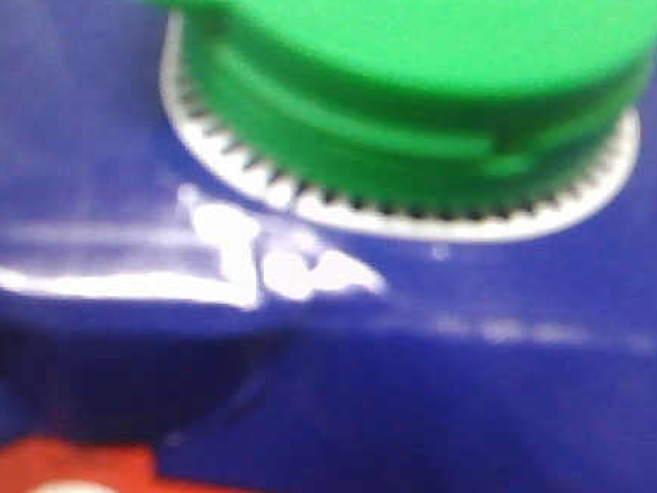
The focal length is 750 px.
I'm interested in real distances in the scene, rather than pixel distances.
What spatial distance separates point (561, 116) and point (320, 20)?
0.051 ft

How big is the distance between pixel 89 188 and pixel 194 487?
0.021 meters

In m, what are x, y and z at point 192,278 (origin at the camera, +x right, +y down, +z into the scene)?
(-0.008, 0.002, 0.044)

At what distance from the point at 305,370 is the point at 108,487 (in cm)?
1.7

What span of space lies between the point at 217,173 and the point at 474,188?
0.017 meters

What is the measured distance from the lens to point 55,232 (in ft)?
0.148

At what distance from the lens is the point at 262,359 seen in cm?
4.5

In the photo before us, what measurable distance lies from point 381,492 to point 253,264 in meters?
0.017

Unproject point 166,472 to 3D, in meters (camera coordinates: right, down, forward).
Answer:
(-0.011, 0.015, 0.051)

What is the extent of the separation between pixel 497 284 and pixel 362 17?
1.8 cm

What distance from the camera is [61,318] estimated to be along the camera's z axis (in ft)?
0.144

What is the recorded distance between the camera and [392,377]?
4.5 centimetres

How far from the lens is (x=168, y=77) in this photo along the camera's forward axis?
5.2cm

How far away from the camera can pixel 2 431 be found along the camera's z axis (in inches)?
2.01

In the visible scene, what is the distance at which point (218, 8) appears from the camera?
0.046 m

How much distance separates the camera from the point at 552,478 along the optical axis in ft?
0.153

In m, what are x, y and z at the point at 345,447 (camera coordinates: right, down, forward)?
(0.001, 0.013, 0.048)

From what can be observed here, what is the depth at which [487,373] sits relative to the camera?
4.5 centimetres
